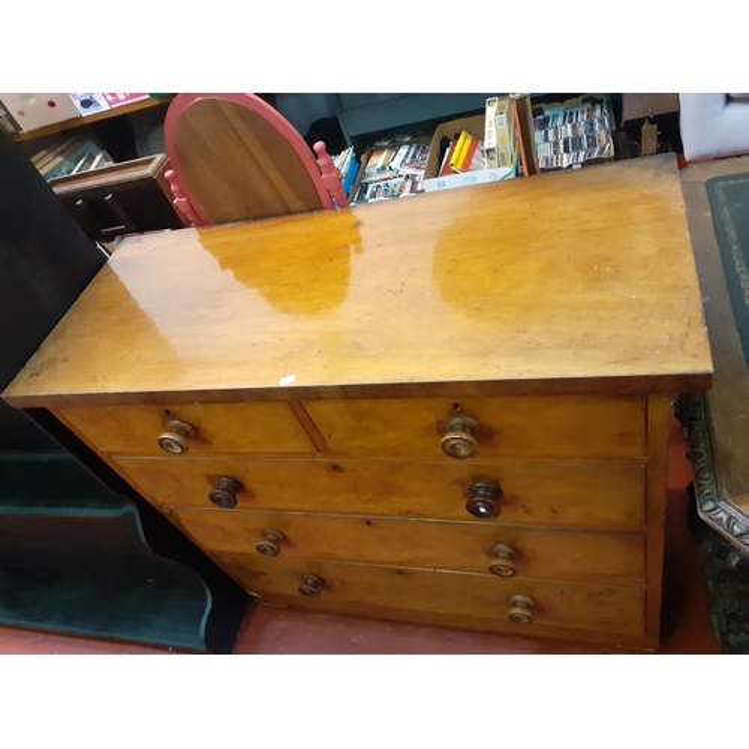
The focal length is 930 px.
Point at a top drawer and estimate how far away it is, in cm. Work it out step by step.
Location: (484, 426)
Opposite edges: (313, 420), (643, 429)
Apparent size = sqrt((643 - 313)^2 + (429 - 420)^2) = 330 px
Real size ≈ 54.1 cm
Distance = focal length * real size / apparent size = 930 * 54.1 / 330 = 152.5 cm
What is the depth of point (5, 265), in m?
1.734
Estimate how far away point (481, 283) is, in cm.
157.0
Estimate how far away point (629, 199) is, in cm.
160.1
